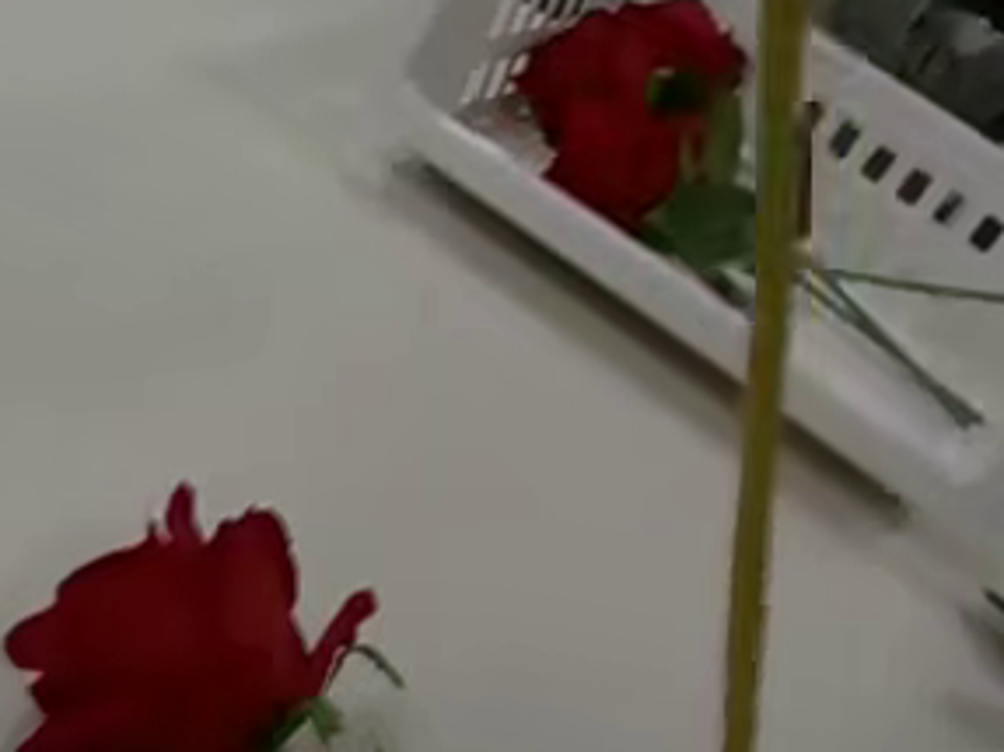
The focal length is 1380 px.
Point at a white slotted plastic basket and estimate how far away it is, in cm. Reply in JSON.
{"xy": [890, 180], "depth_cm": 81.2}
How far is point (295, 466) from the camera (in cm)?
47.6
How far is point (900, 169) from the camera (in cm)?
80.8
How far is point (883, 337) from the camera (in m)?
0.741
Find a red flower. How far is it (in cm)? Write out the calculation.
Pixel: (155, 676)
Opposite edges: (93, 564), (260, 743)
Apparent size = sqrt((260 - 93)^2 + (743 - 564)^2) = 245 px
Real size ≈ 5.8 cm
Depth = focal length * real size / apparent size = 1380 * 5.8 / 245 = 32.7 cm
